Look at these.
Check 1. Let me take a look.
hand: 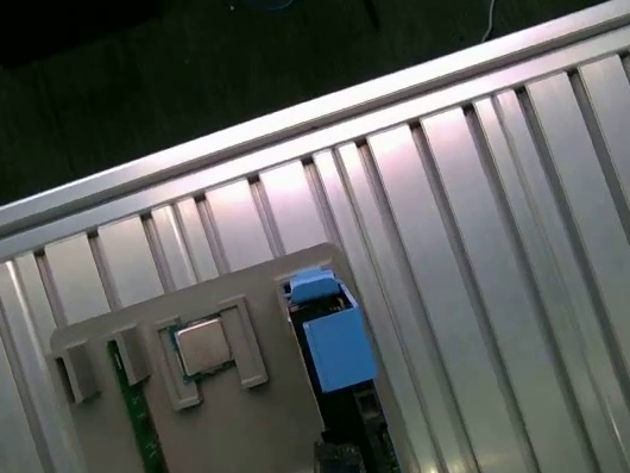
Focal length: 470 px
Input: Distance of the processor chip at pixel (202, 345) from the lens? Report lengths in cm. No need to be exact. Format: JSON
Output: {"value_cm": 30}
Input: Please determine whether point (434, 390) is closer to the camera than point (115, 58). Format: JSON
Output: {"value": true}
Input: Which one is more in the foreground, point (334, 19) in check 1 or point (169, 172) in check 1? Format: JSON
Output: {"value": "point (169, 172) in check 1"}
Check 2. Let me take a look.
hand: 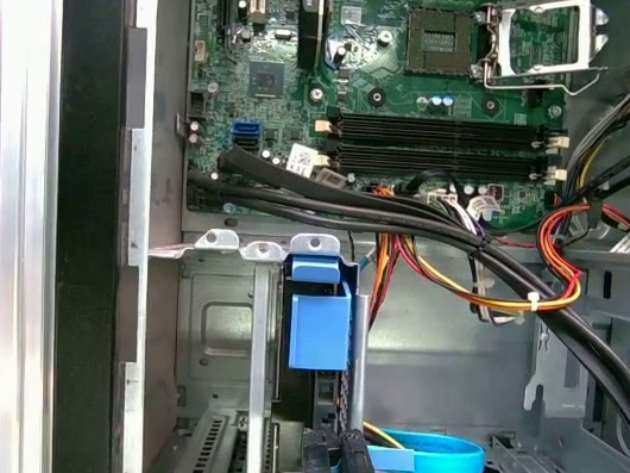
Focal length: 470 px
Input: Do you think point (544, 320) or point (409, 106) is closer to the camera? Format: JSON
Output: {"value": "point (544, 320)"}
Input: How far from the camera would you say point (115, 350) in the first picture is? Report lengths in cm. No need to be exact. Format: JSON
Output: {"value_cm": 29}
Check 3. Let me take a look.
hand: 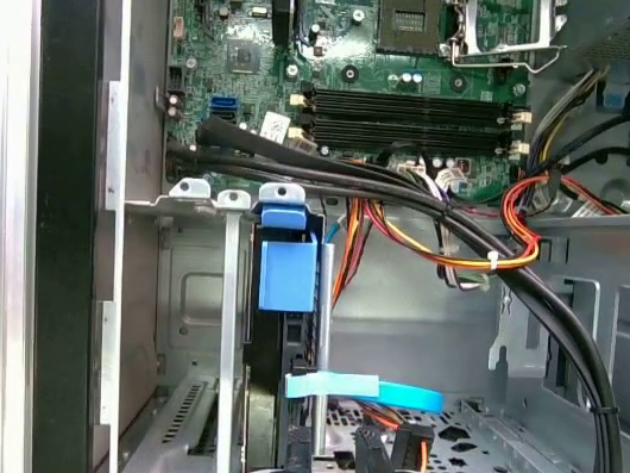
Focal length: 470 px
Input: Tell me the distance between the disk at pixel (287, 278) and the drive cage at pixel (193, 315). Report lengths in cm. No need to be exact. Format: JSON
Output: {"value_cm": 17}
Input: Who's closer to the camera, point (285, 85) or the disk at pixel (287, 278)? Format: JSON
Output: {"value": "disk at pixel (287, 278)"}
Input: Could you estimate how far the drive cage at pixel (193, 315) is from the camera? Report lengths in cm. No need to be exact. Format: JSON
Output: {"value_cm": 32}
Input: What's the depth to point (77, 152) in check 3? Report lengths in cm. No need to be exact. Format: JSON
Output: {"value_cm": 15}
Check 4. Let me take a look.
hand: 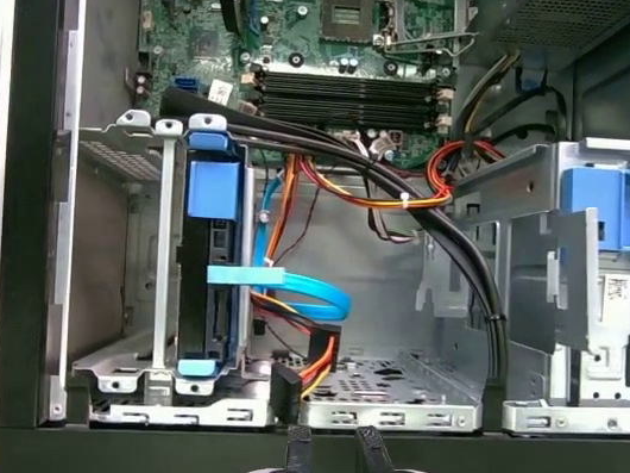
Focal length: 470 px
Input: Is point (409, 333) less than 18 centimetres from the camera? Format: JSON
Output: {"value": false}
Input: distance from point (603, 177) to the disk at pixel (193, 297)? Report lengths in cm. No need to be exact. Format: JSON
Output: {"value_cm": 20}
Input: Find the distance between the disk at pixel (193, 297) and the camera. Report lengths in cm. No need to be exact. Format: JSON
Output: {"value_cm": 22}
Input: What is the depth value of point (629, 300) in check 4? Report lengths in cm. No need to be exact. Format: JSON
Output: {"value_cm": 23}
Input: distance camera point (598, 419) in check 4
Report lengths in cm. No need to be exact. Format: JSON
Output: {"value_cm": 22}
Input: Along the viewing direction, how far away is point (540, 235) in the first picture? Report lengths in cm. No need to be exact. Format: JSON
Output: {"value_cm": 33}
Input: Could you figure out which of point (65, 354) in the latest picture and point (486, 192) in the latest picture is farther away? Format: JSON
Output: {"value": "point (486, 192) in the latest picture"}
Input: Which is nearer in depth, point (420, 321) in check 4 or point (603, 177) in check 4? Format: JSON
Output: {"value": "point (603, 177) in check 4"}
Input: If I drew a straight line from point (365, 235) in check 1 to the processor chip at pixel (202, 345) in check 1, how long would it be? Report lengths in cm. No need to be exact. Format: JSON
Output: {"value_cm": 13}
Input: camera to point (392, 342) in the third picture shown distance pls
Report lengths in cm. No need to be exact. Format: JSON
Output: {"value_cm": 34}
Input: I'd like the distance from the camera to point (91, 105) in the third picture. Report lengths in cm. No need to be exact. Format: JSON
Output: {"value_cm": 16}
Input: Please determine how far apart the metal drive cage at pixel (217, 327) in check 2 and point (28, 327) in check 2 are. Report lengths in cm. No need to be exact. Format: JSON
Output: {"value_cm": 13}
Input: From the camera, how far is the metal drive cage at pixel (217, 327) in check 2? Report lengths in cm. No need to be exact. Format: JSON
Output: {"value_cm": 32}
